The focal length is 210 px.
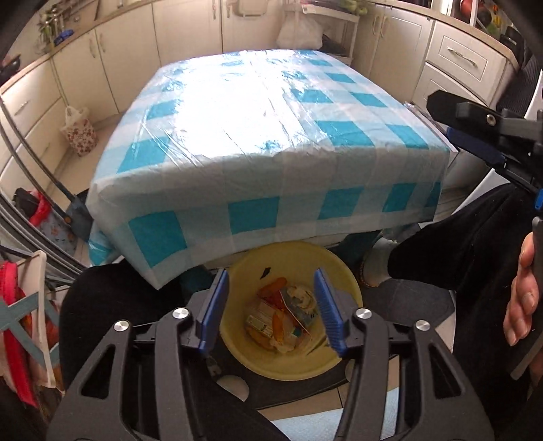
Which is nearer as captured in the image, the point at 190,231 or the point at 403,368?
the point at 403,368

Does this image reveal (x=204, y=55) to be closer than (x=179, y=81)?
No

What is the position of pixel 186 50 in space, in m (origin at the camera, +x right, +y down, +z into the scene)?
(-0.472, -0.960, 0.814)

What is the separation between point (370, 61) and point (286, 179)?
1127 millimetres

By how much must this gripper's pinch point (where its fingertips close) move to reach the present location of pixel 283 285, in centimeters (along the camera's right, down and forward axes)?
(3.2, 11.7, 34.0)

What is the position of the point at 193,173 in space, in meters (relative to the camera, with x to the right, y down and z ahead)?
(-0.069, -0.042, 0.177)

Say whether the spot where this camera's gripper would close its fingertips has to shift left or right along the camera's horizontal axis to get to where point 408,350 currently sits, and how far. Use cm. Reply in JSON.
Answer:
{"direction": "right", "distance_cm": 5.4}

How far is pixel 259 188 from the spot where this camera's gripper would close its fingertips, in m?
0.099

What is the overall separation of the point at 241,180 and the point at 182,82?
0.293 meters

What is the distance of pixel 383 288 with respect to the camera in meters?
0.559

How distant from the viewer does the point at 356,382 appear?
4.4 cm

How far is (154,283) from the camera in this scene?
19.4cm

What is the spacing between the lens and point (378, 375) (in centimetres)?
4.2

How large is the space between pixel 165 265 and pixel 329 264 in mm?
250

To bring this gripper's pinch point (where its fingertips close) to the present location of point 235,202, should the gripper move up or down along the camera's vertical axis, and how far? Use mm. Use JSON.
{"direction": "up", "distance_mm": 53}

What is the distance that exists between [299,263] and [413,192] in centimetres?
24.1

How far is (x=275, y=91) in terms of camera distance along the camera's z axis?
0.922 ft

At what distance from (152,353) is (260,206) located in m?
0.180

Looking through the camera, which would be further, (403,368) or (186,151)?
(186,151)

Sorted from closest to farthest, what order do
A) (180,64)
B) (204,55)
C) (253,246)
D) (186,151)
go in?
(186,151) → (253,246) → (180,64) → (204,55)

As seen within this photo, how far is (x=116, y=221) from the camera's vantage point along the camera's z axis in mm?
172

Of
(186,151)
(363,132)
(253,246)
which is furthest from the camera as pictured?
(253,246)

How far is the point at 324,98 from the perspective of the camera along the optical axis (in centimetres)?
27.4

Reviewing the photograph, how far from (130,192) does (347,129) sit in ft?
0.807

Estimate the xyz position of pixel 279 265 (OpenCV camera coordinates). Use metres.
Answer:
(0.019, 0.091, 0.407)

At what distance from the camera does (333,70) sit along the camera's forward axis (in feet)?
1.235

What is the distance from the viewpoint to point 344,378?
1.330 feet
